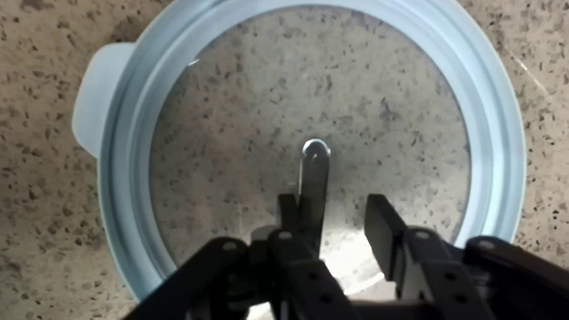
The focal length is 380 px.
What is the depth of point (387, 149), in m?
0.18
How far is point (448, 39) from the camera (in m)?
0.17
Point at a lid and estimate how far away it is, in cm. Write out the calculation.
Position in the image: (378, 109)
Edge pixels: (101, 149), (524, 149)
Size in the image = 524 - 101 = 423 px
Actual size ≈ 19.0 cm
Distance from the camera = focal length * actual size / size in the image = 380 * 19.0 / 423 = 17.1 cm
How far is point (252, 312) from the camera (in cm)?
17.8
